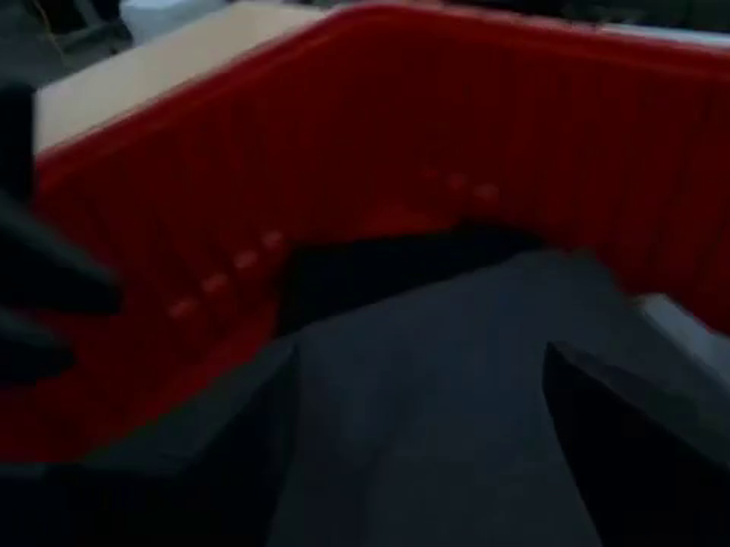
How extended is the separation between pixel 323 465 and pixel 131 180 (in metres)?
0.209

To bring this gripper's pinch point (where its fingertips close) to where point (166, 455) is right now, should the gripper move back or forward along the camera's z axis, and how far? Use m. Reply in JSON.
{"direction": "back", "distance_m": 0.049}

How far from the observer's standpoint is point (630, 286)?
0.373 metres

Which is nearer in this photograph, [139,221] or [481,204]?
[139,221]

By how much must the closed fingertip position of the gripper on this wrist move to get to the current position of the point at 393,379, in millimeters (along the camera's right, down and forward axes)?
(3, 46, 194)

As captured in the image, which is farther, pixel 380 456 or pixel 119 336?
pixel 119 336

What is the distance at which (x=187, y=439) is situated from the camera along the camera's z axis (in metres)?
0.064

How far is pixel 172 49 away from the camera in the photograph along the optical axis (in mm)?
1023

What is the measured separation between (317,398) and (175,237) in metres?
0.150

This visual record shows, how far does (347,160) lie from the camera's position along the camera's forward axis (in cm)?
44.3

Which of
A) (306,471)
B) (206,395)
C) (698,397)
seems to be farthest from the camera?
(306,471)

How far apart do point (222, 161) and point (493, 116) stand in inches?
8.10

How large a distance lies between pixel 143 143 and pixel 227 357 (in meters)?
0.179

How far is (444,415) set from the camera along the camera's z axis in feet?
0.897

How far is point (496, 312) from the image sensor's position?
0.312m

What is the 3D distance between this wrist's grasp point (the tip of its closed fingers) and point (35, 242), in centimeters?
12.6

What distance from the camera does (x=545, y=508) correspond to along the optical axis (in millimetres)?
213

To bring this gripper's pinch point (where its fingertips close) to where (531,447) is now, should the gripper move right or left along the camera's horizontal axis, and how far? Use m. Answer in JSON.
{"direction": "right", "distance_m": 0.068}

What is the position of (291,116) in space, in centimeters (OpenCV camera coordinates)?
(-5.7, -12.3, 38.7)

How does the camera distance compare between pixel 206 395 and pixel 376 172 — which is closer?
pixel 206 395

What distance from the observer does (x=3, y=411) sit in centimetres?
28.6

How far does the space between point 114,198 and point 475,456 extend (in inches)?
10.09

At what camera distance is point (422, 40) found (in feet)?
1.233

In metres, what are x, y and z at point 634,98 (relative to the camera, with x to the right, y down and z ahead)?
(0.171, -0.111, 0.305)

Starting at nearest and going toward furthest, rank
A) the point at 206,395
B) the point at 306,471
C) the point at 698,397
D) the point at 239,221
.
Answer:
the point at 206,395, the point at 698,397, the point at 306,471, the point at 239,221

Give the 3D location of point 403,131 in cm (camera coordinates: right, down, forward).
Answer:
(3.5, -12.6, 43.7)

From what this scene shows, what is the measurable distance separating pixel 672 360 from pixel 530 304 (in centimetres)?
8.5
